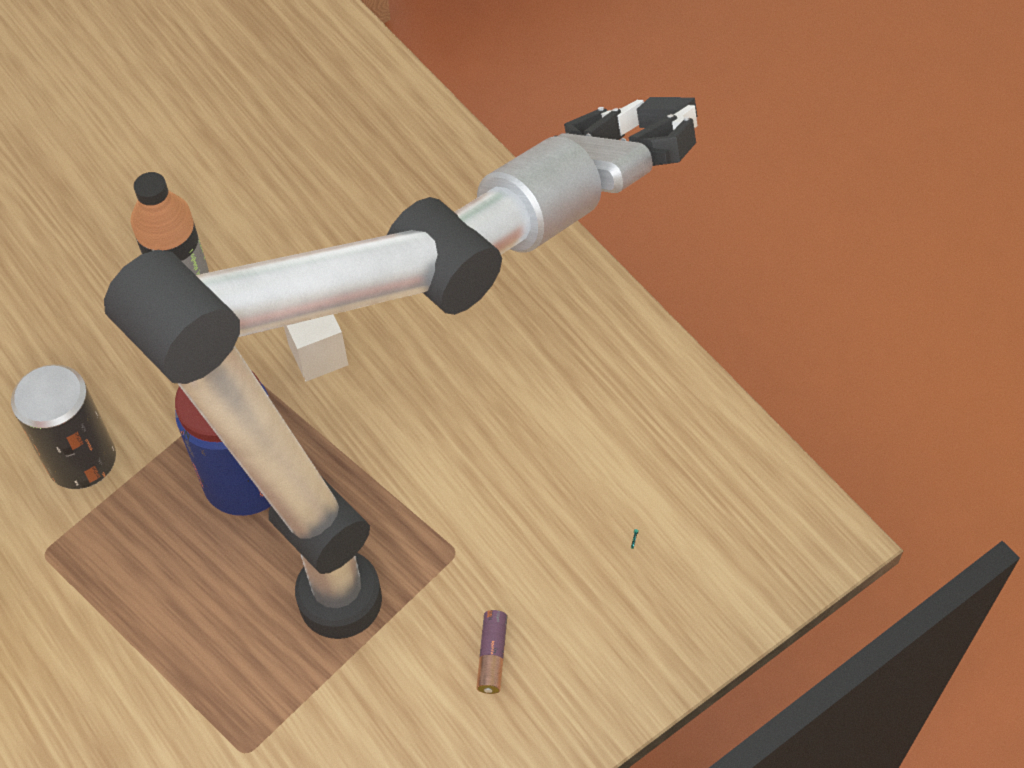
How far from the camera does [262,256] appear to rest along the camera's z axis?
1615 millimetres

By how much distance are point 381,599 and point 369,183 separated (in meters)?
0.484

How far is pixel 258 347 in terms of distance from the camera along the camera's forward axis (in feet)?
5.102

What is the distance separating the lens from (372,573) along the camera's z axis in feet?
4.536

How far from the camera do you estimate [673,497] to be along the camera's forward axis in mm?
1456

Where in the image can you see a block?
[317,346]

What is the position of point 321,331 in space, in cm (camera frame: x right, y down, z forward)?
(-18.1, -5.0, 149.3)

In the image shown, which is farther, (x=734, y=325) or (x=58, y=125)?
(x=734, y=325)

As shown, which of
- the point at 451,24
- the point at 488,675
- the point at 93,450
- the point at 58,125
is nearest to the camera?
the point at 488,675

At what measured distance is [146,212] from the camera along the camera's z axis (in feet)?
4.842

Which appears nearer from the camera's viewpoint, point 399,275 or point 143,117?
point 399,275

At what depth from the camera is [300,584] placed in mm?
1378

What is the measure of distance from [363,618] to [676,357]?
0.408 meters

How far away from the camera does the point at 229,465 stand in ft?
4.491

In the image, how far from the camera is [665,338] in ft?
5.086

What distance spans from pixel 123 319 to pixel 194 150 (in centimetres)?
79.0

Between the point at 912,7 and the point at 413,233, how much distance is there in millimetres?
1870

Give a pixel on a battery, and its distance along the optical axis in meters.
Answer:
(492, 652), 1.356 meters

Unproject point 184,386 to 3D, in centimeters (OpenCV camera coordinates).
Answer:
(-20.8, 0.2, 99.9)
